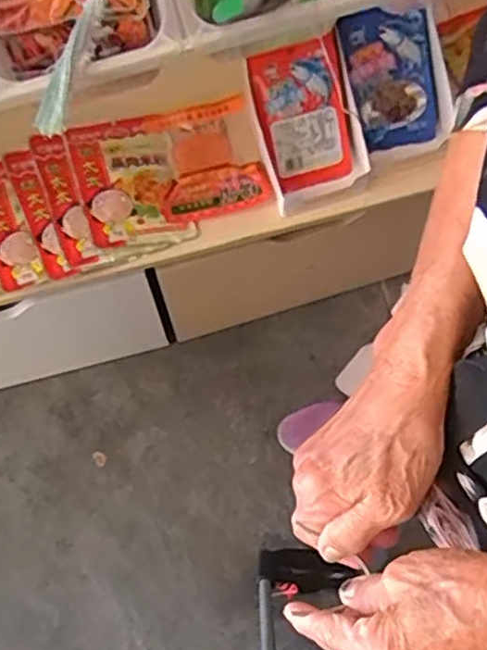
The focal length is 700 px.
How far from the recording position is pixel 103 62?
0.715 meters

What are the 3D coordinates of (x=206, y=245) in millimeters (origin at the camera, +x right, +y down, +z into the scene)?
(-51, -104, 994)

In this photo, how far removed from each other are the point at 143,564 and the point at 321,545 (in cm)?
85.5

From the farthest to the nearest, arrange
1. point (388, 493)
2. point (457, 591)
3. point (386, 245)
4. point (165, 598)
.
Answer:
point (386, 245)
point (165, 598)
point (388, 493)
point (457, 591)

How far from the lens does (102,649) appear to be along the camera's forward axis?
1.084 metres

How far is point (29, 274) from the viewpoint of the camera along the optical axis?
0.958m

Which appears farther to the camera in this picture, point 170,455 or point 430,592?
point 170,455

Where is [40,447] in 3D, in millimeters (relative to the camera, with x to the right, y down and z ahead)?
(-359, 218, 1208)

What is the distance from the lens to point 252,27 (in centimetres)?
73.5

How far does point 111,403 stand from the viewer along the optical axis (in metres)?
1.244

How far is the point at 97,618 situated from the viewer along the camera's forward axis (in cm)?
110.4

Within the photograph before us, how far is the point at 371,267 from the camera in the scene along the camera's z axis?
128.4 cm

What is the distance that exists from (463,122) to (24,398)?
3.406 feet

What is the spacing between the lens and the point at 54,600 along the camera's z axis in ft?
3.677

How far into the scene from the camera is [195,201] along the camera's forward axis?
98.6 cm

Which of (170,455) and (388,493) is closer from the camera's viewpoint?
(388,493)

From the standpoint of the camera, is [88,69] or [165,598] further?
[165,598]

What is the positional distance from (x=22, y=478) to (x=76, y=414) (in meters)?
0.145

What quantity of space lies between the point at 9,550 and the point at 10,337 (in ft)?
1.253

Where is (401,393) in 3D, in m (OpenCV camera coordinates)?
(0.077, 0.034, 0.338)

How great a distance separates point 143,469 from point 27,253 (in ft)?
1.426

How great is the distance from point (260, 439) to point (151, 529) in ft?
0.802

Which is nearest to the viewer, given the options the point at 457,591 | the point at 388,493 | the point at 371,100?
the point at 457,591
